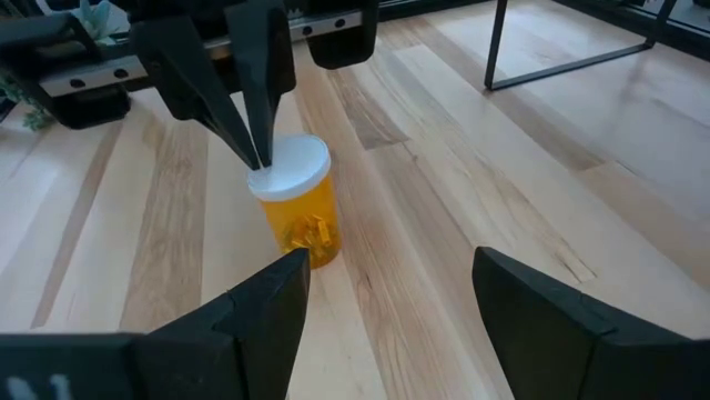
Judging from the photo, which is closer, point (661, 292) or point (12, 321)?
point (661, 292)

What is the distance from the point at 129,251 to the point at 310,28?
19.0 centimetres

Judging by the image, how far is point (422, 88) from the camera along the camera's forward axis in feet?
1.208

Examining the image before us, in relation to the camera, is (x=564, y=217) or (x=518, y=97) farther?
(x=518, y=97)

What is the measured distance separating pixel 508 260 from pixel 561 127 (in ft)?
0.842

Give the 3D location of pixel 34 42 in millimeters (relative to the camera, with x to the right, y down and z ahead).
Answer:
(-139, -68, 153)

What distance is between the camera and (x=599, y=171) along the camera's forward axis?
0.850 feet

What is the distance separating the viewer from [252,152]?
167 mm

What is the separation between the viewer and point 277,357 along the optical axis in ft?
0.253

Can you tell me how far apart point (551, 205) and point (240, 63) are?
0.210 meters

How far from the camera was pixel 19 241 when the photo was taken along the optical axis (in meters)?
0.260

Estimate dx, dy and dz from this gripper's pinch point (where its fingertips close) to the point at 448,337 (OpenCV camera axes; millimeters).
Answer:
(35, 50, 74)

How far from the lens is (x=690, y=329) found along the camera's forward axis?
17.4 centimetres

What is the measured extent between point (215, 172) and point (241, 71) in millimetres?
150

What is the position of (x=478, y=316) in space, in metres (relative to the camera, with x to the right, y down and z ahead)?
(0.063, 0.060, 0.189)

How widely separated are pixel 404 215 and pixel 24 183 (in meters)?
0.332

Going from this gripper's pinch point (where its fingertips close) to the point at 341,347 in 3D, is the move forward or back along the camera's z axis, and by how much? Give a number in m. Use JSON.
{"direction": "forward", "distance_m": 0.075}

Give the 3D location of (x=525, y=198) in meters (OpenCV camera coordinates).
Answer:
(0.114, -0.003, 0.247)

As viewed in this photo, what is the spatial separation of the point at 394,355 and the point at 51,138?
16.00 inches

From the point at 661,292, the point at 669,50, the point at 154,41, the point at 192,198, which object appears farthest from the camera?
the point at 669,50

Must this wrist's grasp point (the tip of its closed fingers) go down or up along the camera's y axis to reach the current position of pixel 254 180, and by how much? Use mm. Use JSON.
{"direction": "up", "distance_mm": 29}

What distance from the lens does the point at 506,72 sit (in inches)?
14.84

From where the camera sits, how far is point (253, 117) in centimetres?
16.6

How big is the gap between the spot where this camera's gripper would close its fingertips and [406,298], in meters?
0.099

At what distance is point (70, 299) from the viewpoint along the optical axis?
22.1cm

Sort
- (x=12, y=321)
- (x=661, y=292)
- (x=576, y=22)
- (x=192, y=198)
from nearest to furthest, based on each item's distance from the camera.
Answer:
(x=661, y=292) → (x=12, y=321) → (x=192, y=198) → (x=576, y=22)

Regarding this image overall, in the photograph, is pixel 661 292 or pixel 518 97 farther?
pixel 518 97
